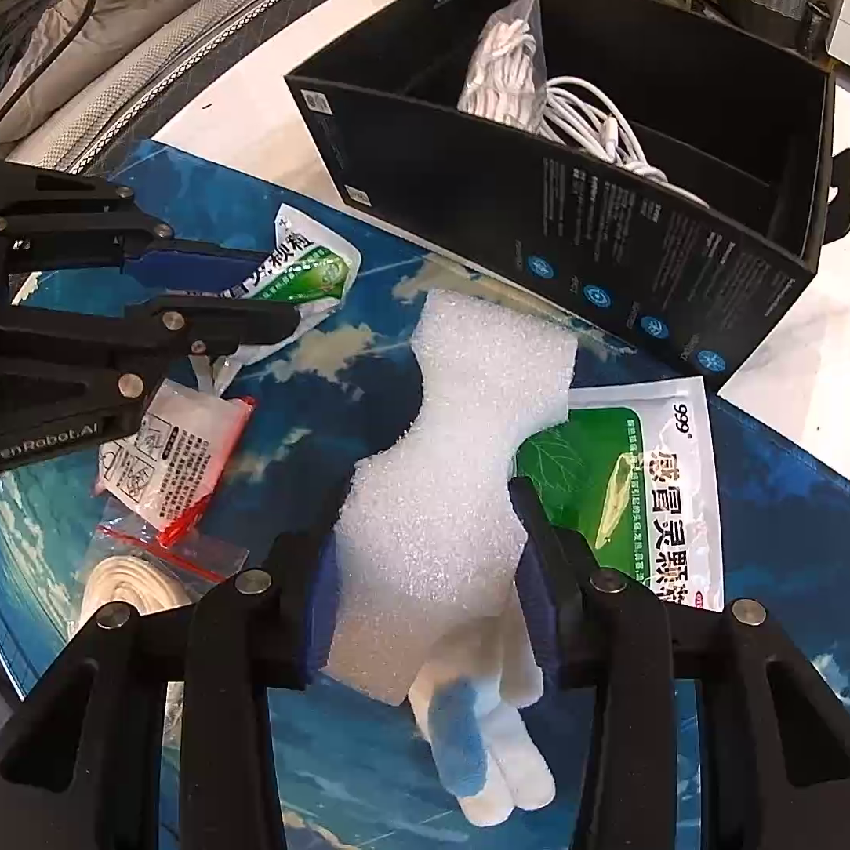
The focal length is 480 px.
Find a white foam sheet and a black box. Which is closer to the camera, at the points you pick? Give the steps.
White foam sheet: pixel (429, 533), depth ≈ 9.6 cm
Black box: pixel (729, 111), depth ≈ 14.6 cm
Depths: 9.6 < 14.6
Answer: white foam sheet
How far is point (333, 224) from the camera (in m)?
0.20
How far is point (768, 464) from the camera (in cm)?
12.7
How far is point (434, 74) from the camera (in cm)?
18.9
